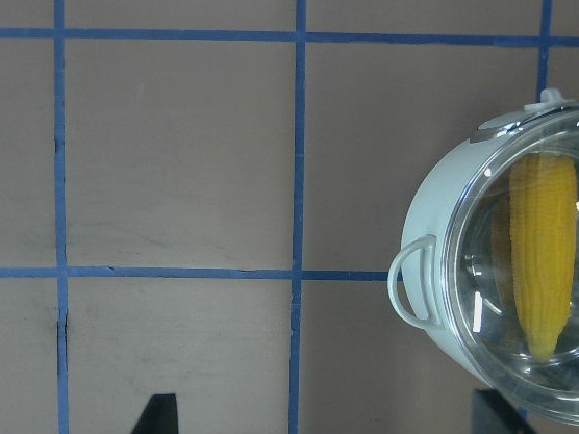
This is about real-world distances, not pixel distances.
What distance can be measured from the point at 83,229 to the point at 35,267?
0.063 metres

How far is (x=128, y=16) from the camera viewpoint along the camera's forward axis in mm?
476

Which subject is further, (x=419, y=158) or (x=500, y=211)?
(x=419, y=158)

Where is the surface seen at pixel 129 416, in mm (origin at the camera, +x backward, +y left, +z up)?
(-493, 166, -207)

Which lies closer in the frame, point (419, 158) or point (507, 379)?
point (507, 379)

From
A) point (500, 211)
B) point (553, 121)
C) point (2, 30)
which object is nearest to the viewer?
point (553, 121)

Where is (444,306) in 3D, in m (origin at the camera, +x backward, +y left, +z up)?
(-0.356, -0.114, -0.066)

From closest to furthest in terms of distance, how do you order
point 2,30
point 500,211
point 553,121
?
point 553,121 < point 500,211 < point 2,30

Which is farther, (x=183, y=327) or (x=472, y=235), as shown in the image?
(x=183, y=327)

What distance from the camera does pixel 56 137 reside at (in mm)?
480

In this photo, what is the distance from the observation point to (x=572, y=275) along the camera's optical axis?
40.7 cm

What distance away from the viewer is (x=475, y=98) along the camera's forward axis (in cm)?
48.4

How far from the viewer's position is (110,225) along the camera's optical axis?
1.589ft

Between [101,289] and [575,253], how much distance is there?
1.449ft

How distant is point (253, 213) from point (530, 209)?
25.1 centimetres

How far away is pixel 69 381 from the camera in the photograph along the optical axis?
49.0 cm

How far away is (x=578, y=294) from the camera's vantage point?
1.373 ft

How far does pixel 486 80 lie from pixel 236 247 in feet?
0.984

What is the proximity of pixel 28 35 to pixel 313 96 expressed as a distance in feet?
0.945

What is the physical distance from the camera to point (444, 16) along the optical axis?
480 mm

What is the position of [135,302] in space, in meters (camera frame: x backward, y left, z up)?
(-0.488, 0.157, -0.087)

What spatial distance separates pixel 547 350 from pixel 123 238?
0.408 m

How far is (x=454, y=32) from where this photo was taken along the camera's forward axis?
0.481 metres
